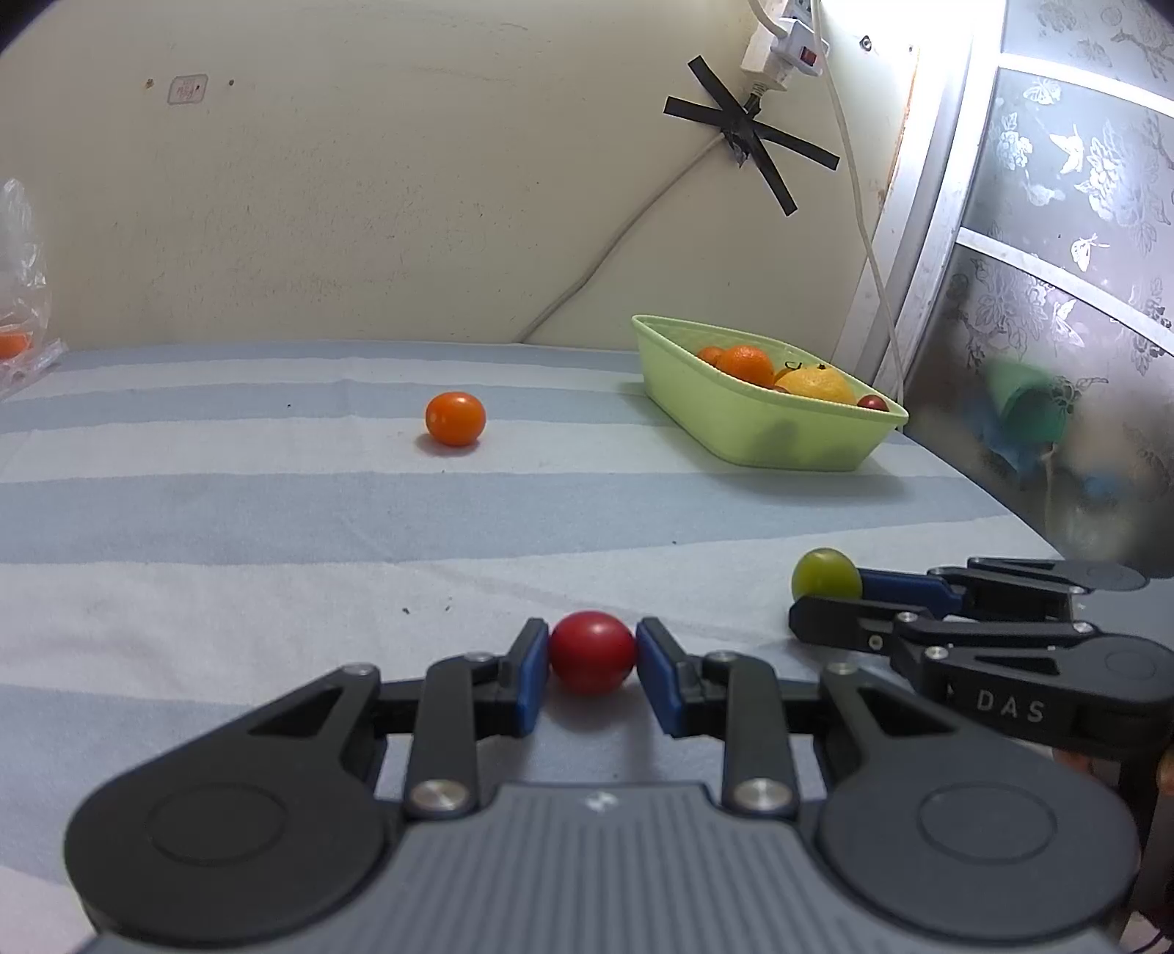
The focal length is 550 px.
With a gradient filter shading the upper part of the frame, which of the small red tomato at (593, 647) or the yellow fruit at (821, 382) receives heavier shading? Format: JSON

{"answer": "the yellow fruit"}

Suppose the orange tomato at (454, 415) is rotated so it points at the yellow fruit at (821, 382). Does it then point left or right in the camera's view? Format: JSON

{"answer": "right"}

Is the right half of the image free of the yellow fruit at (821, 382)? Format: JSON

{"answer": "no"}

